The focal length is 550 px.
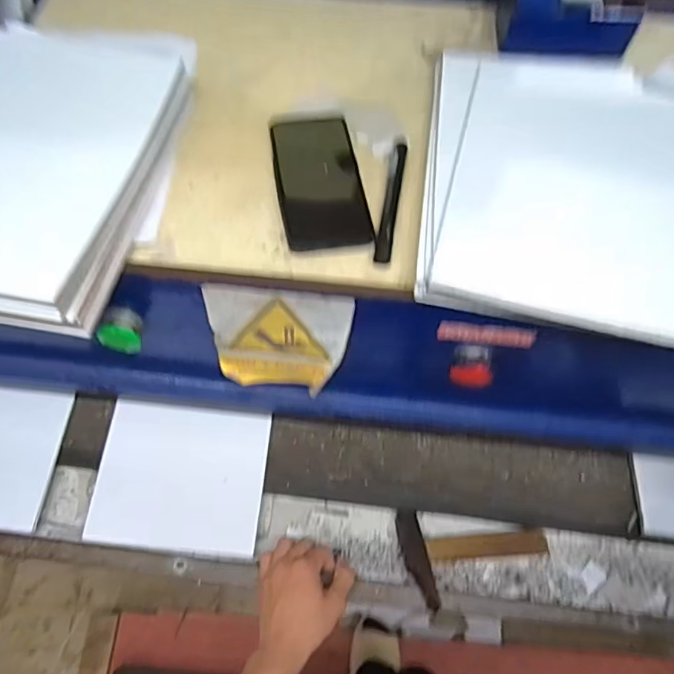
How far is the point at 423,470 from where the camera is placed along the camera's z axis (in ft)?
2.223

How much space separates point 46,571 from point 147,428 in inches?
44.13

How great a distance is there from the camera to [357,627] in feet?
4.443

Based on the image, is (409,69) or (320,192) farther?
(409,69)

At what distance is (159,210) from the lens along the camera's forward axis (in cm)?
48.3

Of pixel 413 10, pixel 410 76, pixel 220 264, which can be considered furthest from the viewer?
pixel 413 10

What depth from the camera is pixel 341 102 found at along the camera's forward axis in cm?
57.3

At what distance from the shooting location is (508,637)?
1.444 m

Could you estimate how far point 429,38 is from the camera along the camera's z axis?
63.0 cm

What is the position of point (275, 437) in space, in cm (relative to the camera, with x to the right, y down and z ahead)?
(-7.9, 12.8, 67.9)

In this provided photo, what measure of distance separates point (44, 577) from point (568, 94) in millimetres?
1653

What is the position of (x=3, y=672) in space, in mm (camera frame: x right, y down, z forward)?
(-876, 882, 1343)

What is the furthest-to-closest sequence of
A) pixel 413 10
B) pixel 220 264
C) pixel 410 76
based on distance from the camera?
1. pixel 413 10
2. pixel 410 76
3. pixel 220 264

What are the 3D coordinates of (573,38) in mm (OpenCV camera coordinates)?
(239, -303, 589)

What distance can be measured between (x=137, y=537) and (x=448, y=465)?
15.24 inches

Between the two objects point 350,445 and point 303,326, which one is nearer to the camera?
point 303,326

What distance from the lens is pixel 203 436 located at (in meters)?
0.680

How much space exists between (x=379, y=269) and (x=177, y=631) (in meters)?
1.246

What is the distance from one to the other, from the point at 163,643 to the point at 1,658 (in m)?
0.467

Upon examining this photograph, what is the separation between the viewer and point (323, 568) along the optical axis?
0.577m

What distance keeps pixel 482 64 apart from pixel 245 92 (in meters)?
0.241

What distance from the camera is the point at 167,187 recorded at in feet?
1.630

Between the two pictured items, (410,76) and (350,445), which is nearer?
(410,76)
